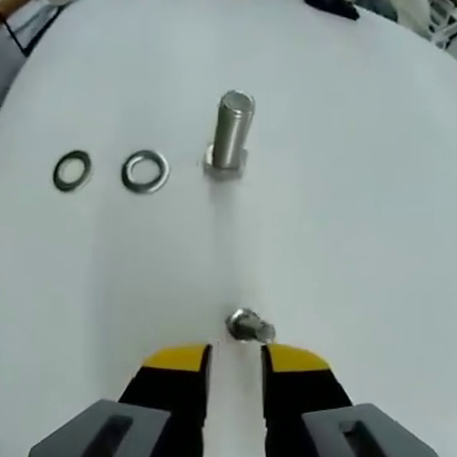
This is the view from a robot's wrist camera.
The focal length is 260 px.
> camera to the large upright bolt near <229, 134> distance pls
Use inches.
5.7 in
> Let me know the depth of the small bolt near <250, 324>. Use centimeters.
15.2 cm
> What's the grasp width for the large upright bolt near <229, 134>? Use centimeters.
1.8 cm
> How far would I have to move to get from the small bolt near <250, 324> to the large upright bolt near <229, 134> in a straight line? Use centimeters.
11.4 cm
